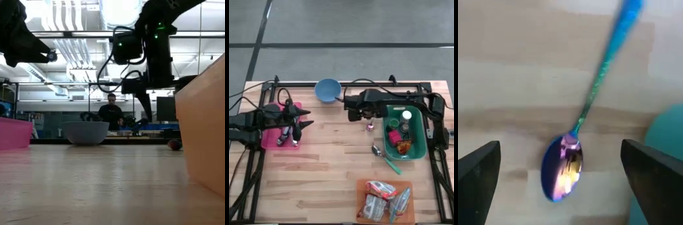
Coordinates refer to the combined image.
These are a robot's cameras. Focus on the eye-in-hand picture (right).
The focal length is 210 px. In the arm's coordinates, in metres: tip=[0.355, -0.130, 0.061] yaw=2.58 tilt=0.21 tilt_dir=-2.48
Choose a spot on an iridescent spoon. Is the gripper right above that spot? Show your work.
Iridescent spoon: at (563, 165)
Going straight down, the gripper lands at: (551, 121)
Error right in the image: about 0.009 m
Error up in the image: about -0.035 m
Image right, in the arm's axes = (cos(yaw), sin(yaw)) = (cos(2.58), sin(2.58)) = (-0.846, 0.533)
Image up, in the arm's axes = (-sin(yaw), cos(yaw)) = (-0.533, -0.846)
Move = error right * image right + error up * image up = 0.009 * (-0.846, 0.533) + (-0.035) * (-0.533, -0.846) = (0.011, 0.034) m
Target = tip + move = (0.355, -0.130) + (0.011, 0.034) = (0.366, -0.096) m
Length of the move = sqrt(0.011^2 + 0.034^2) = 0.036 m
Lined up (within 0.02 m)? 0.036 >= 0.02, so no
